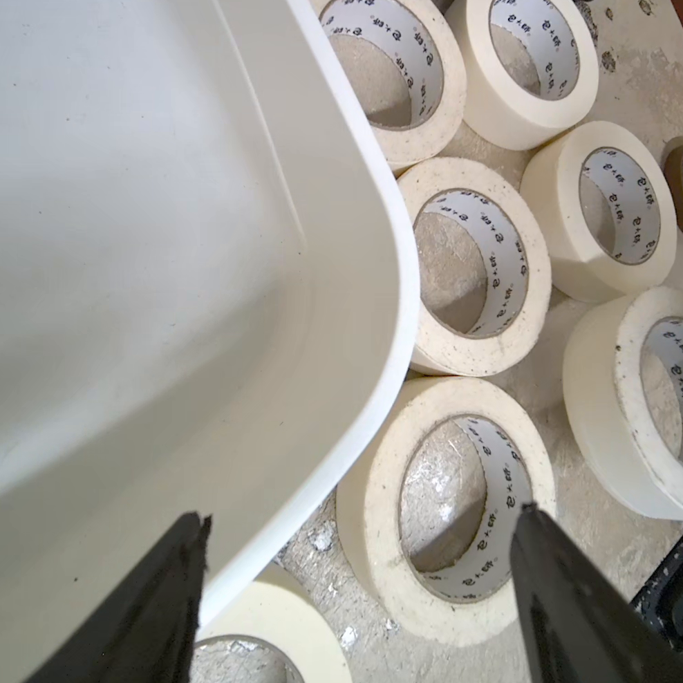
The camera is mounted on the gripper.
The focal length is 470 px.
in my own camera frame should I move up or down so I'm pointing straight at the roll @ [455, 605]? down
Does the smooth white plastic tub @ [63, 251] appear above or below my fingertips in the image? above
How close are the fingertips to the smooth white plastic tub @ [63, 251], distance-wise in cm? 18.7
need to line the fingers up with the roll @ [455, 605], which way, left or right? right
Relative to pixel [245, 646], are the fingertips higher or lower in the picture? higher
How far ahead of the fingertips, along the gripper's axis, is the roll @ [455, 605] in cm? 6.8
